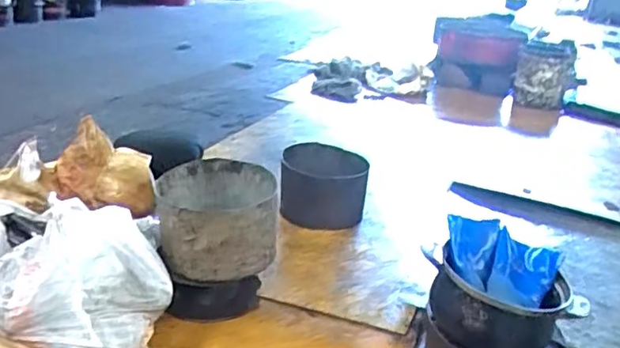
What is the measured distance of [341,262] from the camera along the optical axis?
5.349 feet

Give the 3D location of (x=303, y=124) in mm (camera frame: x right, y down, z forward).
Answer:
(-30, -223, 2710)

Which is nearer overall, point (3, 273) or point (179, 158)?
point (3, 273)

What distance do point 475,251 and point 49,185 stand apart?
89.9 centimetres

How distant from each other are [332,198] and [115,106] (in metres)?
1.166

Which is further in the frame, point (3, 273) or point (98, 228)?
point (98, 228)

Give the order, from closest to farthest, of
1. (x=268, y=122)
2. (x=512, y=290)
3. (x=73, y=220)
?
(x=512, y=290) < (x=73, y=220) < (x=268, y=122)

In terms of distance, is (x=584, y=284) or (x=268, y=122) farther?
(x=268, y=122)

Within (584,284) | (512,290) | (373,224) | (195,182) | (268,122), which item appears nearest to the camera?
(512,290)

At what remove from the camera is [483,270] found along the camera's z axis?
1.099 metres

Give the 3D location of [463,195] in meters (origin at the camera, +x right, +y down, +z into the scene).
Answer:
(0.516, 0.073, 2.017)

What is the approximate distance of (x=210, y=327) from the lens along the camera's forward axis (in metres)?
1.348

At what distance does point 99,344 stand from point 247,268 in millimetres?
357

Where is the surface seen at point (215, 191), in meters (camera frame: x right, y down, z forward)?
(-0.230, 0.041, 1.462)

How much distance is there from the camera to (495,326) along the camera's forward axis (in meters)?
0.993

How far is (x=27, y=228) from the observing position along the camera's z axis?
3.846ft

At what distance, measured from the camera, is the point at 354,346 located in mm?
1316

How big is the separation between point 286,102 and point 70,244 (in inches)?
70.54

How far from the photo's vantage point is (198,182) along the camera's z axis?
1.453 m

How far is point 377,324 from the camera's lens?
1.412 meters

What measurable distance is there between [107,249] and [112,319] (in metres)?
0.141

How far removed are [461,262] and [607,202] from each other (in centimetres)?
125.9

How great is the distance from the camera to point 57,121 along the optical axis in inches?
87.69
